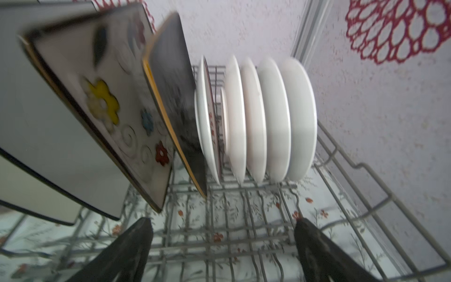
Q: If you had to move the cream plate at pixel x=277, y=124 by hand to line it up with the gripper, which sideways direction in the image would you move it?
A: Left
Q: Relative to the cream plate at pixel x=277, y=124, how far left/right, up/down and forward/back is the dish rack at pixel x=210, y=244, using the camera's directions?
A: 0.076 meters left; 0.145 meters down; 0.037 meters forward
